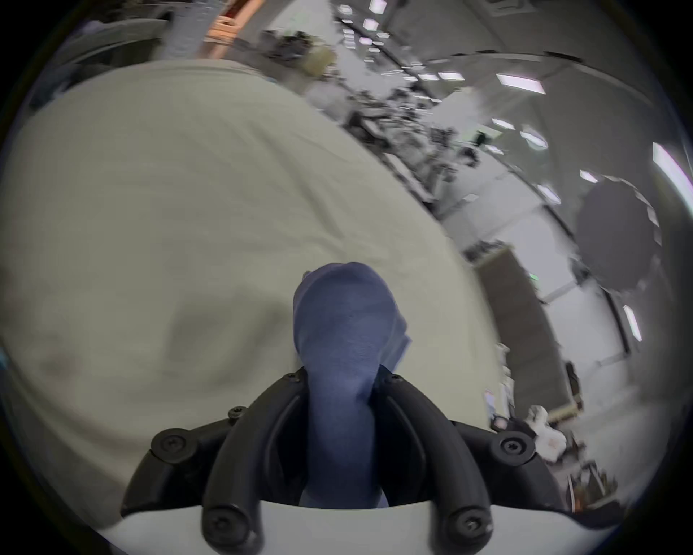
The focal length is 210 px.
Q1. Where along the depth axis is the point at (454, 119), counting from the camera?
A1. 159.7 in

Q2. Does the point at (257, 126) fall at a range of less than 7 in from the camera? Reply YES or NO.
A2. NO

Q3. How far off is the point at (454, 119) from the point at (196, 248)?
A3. 261.7 in

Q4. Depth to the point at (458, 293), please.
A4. 24.5 in

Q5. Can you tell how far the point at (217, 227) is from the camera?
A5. 7.3 in

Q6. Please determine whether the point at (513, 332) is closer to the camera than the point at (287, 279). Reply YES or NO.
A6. NO

